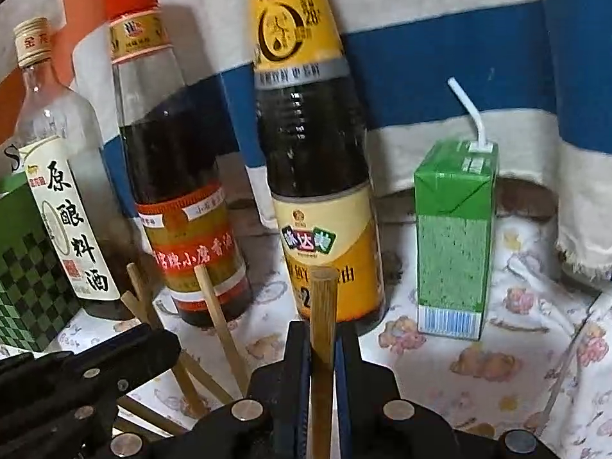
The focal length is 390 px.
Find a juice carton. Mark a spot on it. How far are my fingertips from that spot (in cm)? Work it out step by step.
Where the fingertips would meet: pixel (325, 339), depth ≈ 12.9 cm
Juice carton: pixel (453, 235), depth ≈ 19.6 cm
Forward = object depth − fingertip depth = 19.6 − 12.9 = 6.7 cm
Right of the fingertips ≈ 6.7 cm
Down from the fingertips ≈ -3.4 cm
Total distance = √(forward² + right² + down²) = √(6.7² + 6.7² + (-3.4)²) = 10.1 cm
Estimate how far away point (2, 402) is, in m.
0.111
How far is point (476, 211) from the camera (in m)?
0.185
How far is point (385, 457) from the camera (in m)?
0.068
